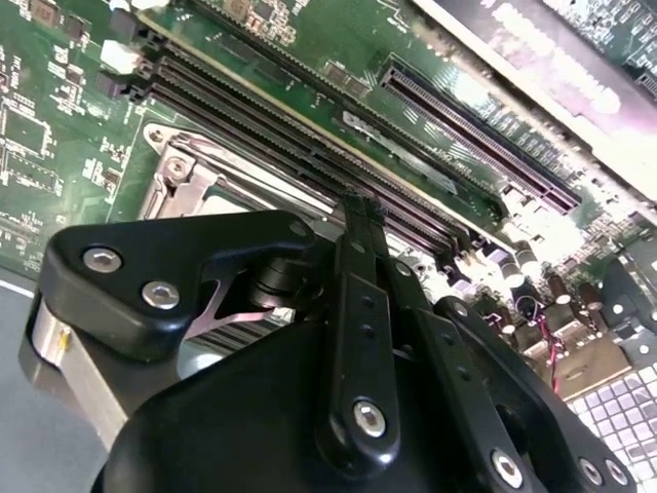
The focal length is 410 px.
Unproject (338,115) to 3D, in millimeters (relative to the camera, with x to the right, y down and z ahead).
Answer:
(4, -40, 127)

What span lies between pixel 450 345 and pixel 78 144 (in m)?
0.157

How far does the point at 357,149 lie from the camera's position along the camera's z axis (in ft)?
0.390

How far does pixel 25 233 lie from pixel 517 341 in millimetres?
247

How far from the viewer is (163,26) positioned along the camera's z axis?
0.102 meters

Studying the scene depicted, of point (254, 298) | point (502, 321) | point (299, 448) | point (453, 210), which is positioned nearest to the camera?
point (299, 448)

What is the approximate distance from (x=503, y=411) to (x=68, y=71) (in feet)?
0.563

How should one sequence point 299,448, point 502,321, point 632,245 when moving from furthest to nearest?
point 502,321
point 632,245
point 299,448

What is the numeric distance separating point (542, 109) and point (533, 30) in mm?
15

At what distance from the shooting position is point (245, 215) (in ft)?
0.348

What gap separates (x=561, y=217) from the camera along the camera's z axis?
16.6cm

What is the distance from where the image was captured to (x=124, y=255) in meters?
0.075

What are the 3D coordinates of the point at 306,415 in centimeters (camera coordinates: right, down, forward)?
(-0.3, 2.8, 6.6)

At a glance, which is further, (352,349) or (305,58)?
(305,58)

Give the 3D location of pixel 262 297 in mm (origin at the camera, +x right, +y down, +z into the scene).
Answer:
(-17, 14, 107)

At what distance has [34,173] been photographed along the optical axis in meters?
0.170

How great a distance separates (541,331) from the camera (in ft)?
0.639

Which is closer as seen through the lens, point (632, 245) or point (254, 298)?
point (254, 298)

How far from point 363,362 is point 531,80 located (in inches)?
2.23

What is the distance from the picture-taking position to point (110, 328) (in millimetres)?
68

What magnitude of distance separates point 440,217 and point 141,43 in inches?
4.95

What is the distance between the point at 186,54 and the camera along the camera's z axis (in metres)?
0.135

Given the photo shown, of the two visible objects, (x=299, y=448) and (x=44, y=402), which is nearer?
(x=299, y=448)
